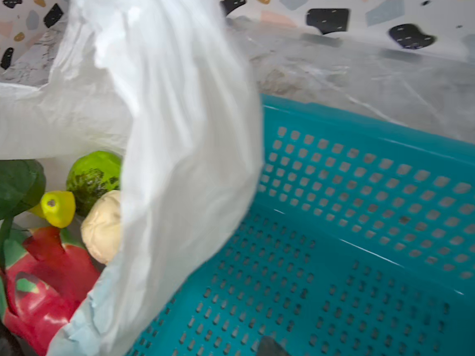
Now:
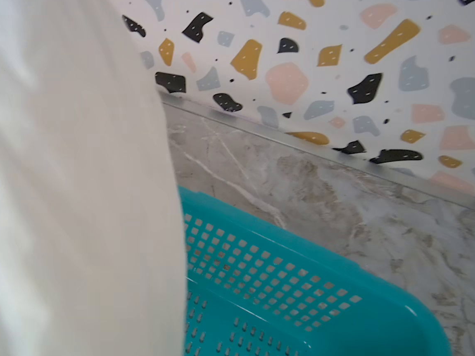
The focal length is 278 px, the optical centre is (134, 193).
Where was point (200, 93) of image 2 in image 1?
[368, 28]
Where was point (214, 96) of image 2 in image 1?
[391, 31]
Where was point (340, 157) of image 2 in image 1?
out of view
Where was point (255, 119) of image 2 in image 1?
[456, 55]
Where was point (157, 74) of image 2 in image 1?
[310, 12]
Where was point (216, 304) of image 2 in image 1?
[399, 264]
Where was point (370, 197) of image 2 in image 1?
out of view
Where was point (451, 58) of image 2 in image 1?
out of view
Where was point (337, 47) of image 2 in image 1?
out of view
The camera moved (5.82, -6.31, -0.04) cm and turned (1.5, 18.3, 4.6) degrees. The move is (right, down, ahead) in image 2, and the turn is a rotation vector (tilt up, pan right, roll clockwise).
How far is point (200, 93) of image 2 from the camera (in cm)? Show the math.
Match in image 1: (368, 28)
Lens distortion: small, but non-square pixels can throw off triangulation
Estimated depth ≈ 46.6 cm
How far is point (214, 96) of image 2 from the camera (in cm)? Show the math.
Match in image 1: (391, 31)
Lens distortion: small, but non-square pixels can throw off triangulation
Estimated depth ≈ 45.9 cm
